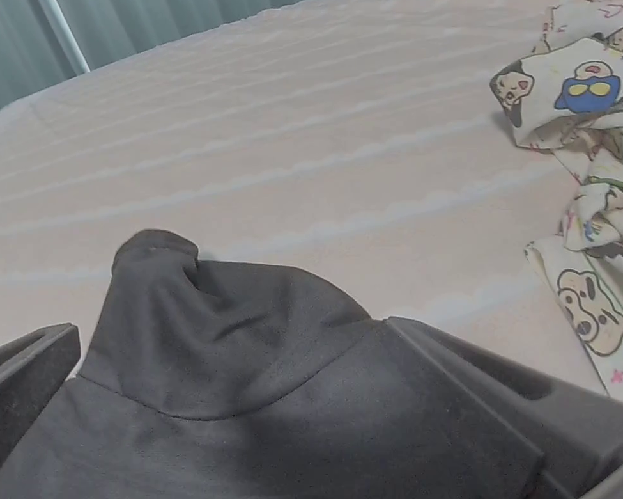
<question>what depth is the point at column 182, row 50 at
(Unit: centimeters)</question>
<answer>It's about 68.5 cm away.</answer>
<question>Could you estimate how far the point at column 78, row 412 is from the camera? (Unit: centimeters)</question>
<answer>The depth is 15.3 cm.</answer>
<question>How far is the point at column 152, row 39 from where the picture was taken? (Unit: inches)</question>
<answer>I'd estimate 40.6 in.</answer>
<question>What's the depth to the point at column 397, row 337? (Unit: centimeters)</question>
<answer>The point at column 397, row 337 sits about 10.0 cm away.</answer>
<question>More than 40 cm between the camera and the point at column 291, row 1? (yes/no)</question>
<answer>Yes.</answer>
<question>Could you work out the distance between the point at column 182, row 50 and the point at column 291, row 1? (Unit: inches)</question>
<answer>Straight line: 24.9 in.</answer>
